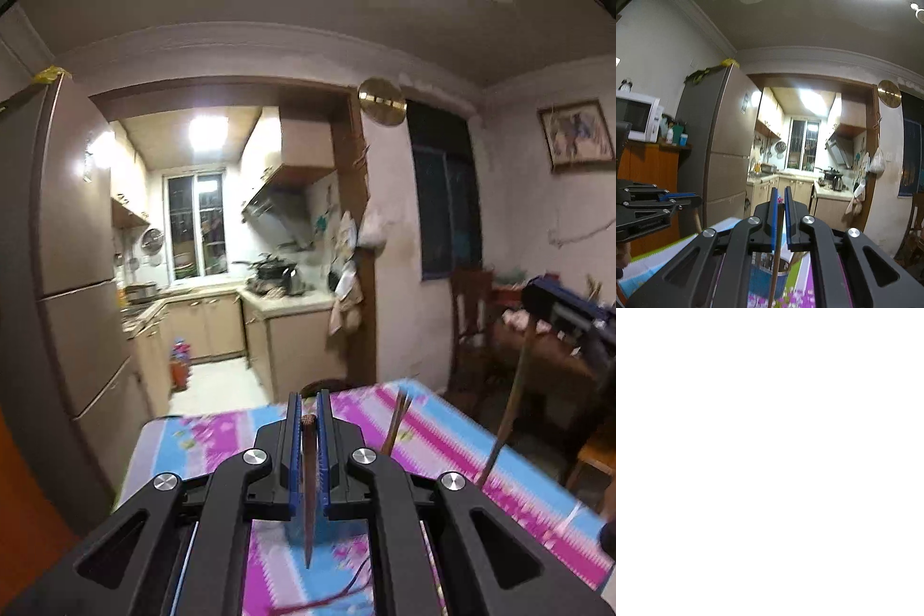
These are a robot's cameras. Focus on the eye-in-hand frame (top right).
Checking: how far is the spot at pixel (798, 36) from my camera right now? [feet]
Roughly 4.2 ft.
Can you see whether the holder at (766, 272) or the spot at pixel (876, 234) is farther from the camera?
The spot at pixel (876, 234).
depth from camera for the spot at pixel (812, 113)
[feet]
Roughly 11.1 ft.
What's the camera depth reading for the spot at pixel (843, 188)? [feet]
Roughly 6.9 ft.
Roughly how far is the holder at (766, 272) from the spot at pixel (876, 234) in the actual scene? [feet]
Roughly 5.2 ft.
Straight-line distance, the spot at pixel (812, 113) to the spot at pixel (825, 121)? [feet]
Roughly 1.5 ft.
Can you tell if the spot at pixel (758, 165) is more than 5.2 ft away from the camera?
Yes.
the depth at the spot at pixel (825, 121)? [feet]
Roughly 11.6 ft.
